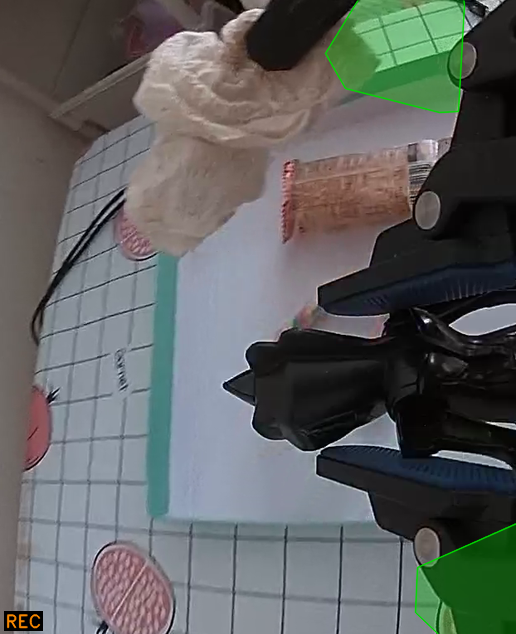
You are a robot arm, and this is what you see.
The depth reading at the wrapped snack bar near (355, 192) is 9.5 inches.
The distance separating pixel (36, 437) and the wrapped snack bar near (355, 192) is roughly 10.8 inches.
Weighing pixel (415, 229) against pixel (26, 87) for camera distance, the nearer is pixel (415, 229).
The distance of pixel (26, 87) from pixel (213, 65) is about 16.3 inches.
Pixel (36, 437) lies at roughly 13.4 inches from the camera.
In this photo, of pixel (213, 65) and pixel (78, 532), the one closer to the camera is pixel (213, 65).
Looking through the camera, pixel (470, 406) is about 3.9 inches away.
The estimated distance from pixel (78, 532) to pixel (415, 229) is 11.5 inches.
